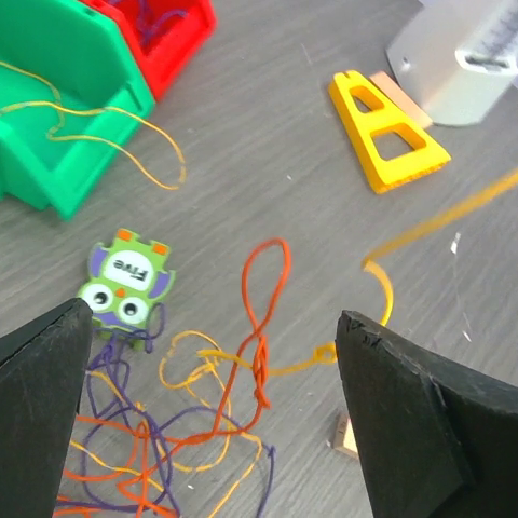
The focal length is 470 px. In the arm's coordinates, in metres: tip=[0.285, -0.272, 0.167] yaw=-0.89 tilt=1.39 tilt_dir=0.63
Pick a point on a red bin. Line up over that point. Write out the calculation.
Red bin: pixel (166, 27)
Spot straight below the gripper: (147, 412)
Error right in the picture ≈ -0.011 m (as if seen from straight overhead; perspective puts the point's pixel right of the landing spot)
Error up in the picture ≈ 0.314 m
Picture right, in the arm's axes = (cos(yaw), sin(yaw)) = (cos(-0.89), sin(-0.89)) = (0.629, -0.777)
Picture up, in the arm's axes = (-sin(yaw), cos(yaw)) = (0.777, 0.629)
Move = error right × picture right + error up × picture up = -0.011 × (0.629, -0.777) + 0.314 × (0.777, 0.629) = (0.237, 0.206) m
New position = tip + move = (0.285, -0.272) + (0.237, 0.206) = (0.522, -0.066) m
Distance to move = √(0.237² + 0.206²) = 0.314 m
Lined up before moving (within 0.02 m)? 0.314 ≥ 0.02, so no
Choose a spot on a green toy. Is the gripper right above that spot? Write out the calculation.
Green toy: pixel (128, 286)
Spot straight below the gripper: (147, 412)
Error right in the picture ≈ -0.019 m
Error up in the picture ≈ 0.072 m
Picture right, in the arm's axes = (cos(yaw), sin(yaw)) = (cos(-0.89), sin(-0.89)) = (0.629, -0.777)
Picture up, in the arm's axes = (-sin(yaw), cos(yaw)) = (0.777, 0.629)
Move = error right × picture right + error up × picture up = -0.019 × (0.629, -0.777) + 0.072 × (0.777, 0.629) = (0.044, 0.060) m
New position = tip + move = (0.285, -0.272) + (0.044, 0.060) = (0.329, -0.212) m
Distance to move = √(0.044² + 0.060²) = 0.074 m
Lined up (within 0.02 m)? 0.074 ≥ 0.02, so no
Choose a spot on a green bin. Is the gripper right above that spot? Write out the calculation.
Green bin: pixel (49, 37)
Spot straight below the gripper: (147, 412)
Error right in the picture ≈ -0.095 m
Error up in the picture ≈ 0.239 m
Picture right, in the arm's axes = (cos(yaw), sin(yaw)) = (cos(-0.89), sin(-0.89)) = (0.629, -0.777)
Picture up, in the arm's axes = (-sin(yaw), cos(yaw)) = (0.777, 0.629)
Move = error right × picture right + error up × picture up = -0.095 × (0.629, -0.777) + 0.239 × (0.777, 0.629) = (0.126, 0.224) m
New position = tip + move = (0.285, -0.272) + (0.126, 0.224) = (0.411, -0.048) m
Distance to move = √(0.126² + 0.224²) = 0.257 m
Lined up (within 0.02 m)? 0.257 ≥ 0.02, so no
